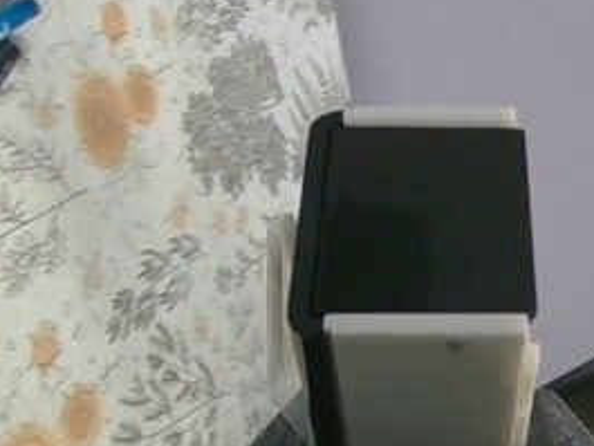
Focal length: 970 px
From the lens, the surface at (54, 25) is about 46.0 cm away.
The camera sees the surface at (563, 431) at a depth of 11.1 cm.
Along the camera's viewing axis, the surface at (59, 57) is 45.9 cm out.
